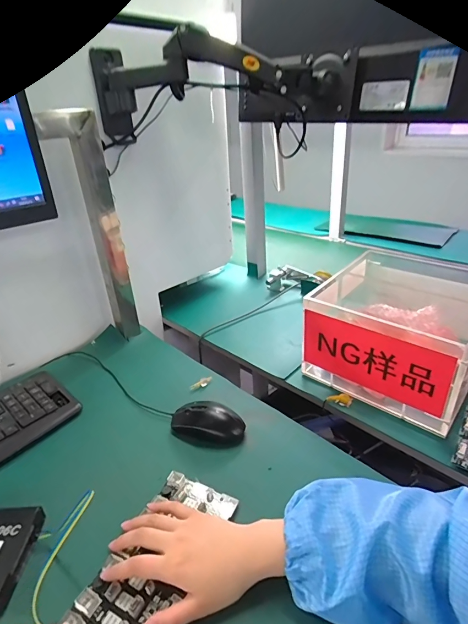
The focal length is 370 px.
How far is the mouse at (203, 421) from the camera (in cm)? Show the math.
Edges: (171, 417), (245, 430)
Real size ≈ 11.7 cm
Apparent size = sqrt((245 - 171)^2 + (430 - 417)^2) = 75 px
Distance = focal length * real size / apparent size = 370 * 11.7 / 75 = 57.7 cm
